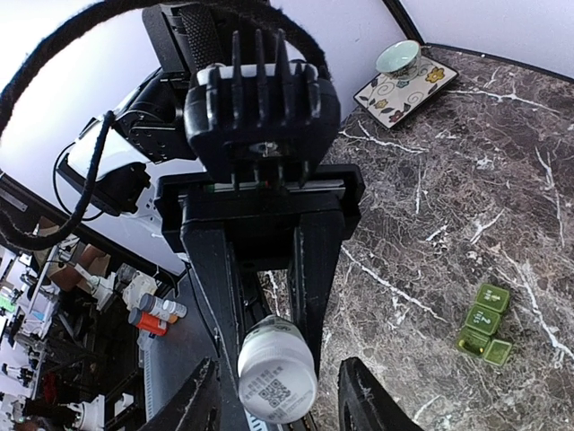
Input: Please report the distance between the lens and the point at column 170, row 320.
[1] 38.8 cm [2] 78.0 cm [3] 156.5 cm
Output: 2
Input: what is distance of the point at column 100, row 53 to the camera
[1] 54.1 cm [2] 7.8 cm [3] 28.3 cm [4] 14.8 cm
Output: 1
Input: How far is the point at column 467, row 15 from me, looking through this camera?
[1] 123.2 cm [2] 47.7 cm [3] 76.6 cm [4] 198.0 cm
Output: 2
Input: In this picture, how far from the camera is the point at column 430, row 409?
[1] 52.0 cm [2] 29.7 cm
Output: 2
Input: What distance separates the point at column 187, row 206 from the camera?
[1] 13.1 cm [2] 23.0 cm
Output: 1
Input: How much distance lies between the point at column 430, row 409 and the point at column 170, row 320, point to point?
[1] 68.5 cm [2] 38.6 cm
Output: 1
